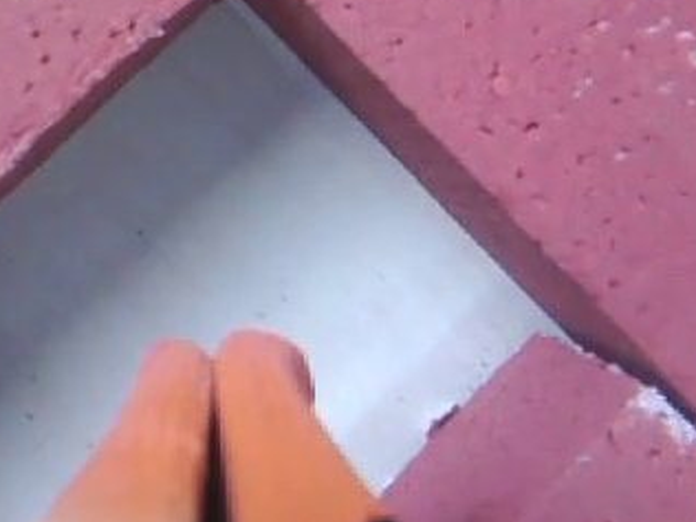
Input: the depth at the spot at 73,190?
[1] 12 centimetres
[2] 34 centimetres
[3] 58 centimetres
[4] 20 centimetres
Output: [4] 20 centimetres
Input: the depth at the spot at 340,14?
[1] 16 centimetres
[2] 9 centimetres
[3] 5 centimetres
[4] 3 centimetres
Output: [1] 16 centimetres
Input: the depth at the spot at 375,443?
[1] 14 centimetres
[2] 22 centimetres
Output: [2] 22 centimetres
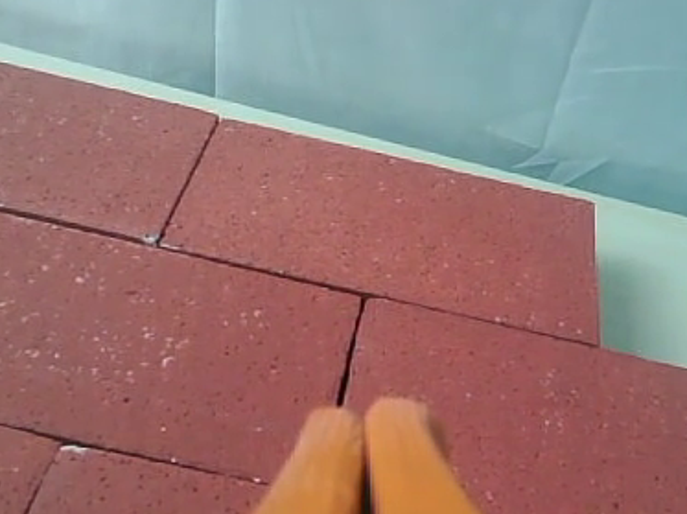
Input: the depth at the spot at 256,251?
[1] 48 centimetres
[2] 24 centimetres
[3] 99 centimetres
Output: [1] 48 centimetres
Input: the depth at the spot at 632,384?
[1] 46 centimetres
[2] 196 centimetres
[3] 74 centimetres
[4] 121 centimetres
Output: [1] 46 centimetres
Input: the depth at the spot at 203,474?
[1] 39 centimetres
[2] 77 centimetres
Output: [1] 39 centimetres
